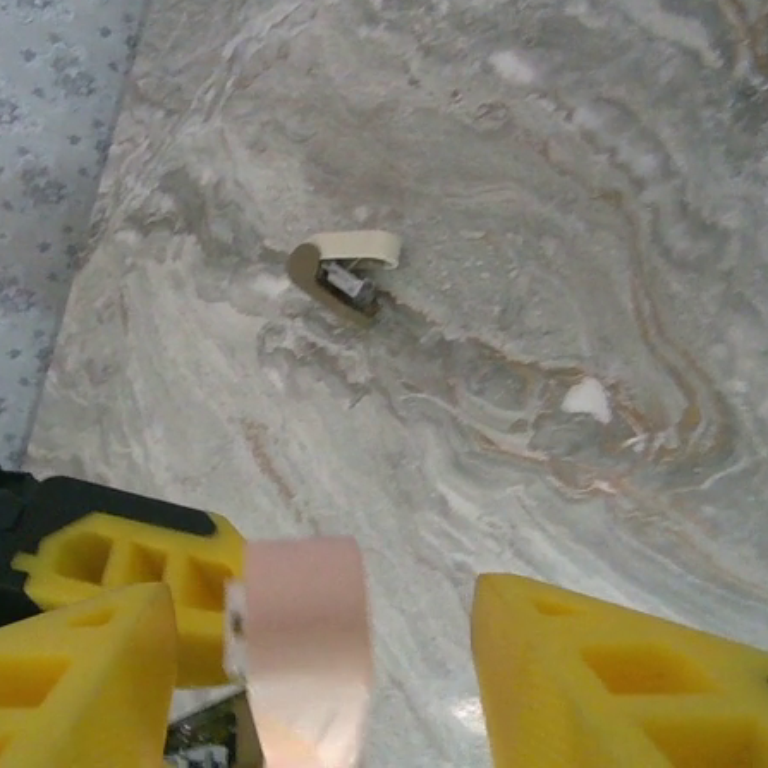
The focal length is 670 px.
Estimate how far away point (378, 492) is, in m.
0.358
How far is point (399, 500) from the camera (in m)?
0.349
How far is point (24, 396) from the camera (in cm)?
71.8
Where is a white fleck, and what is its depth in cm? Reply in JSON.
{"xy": [586, 397], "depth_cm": 29.1}
